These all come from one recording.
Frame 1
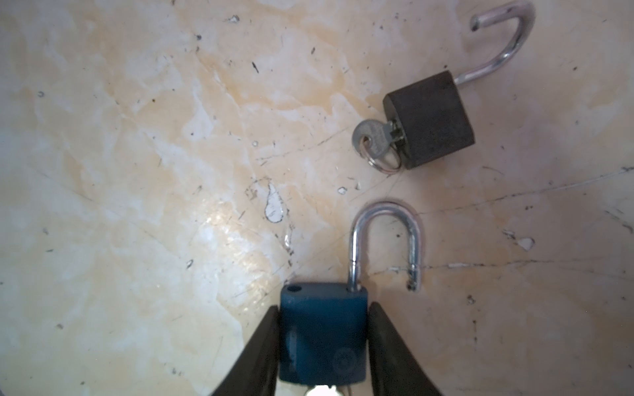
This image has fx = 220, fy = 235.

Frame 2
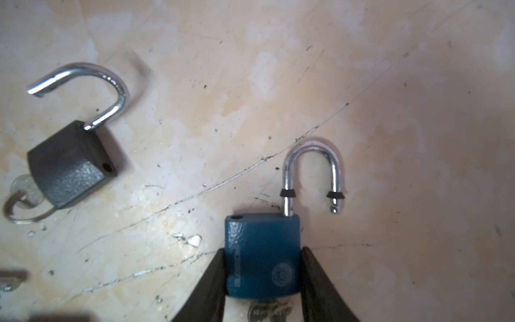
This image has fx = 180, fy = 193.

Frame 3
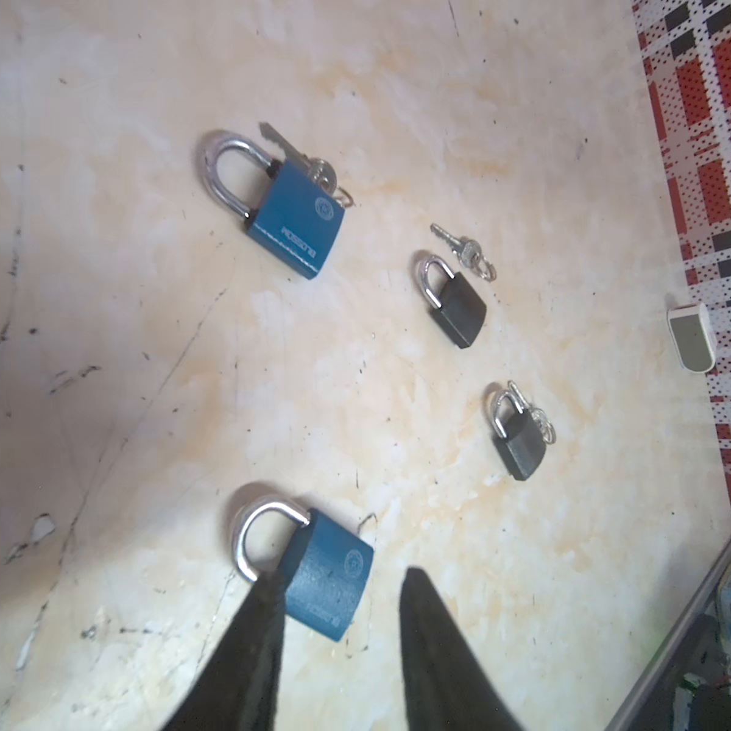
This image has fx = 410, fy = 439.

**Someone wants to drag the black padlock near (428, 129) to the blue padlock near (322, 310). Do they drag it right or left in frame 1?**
left

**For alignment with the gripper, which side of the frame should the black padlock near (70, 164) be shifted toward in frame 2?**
right

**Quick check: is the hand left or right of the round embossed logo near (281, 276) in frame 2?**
left

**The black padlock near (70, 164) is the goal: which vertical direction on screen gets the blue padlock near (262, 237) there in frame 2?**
up

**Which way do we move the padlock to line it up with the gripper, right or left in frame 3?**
left

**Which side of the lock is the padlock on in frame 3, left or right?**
right

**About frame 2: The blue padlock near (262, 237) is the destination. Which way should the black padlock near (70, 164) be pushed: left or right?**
right

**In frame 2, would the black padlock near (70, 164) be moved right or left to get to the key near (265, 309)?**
right

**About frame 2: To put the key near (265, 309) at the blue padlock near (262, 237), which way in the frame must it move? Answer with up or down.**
up

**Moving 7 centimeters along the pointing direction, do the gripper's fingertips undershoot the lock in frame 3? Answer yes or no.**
yes

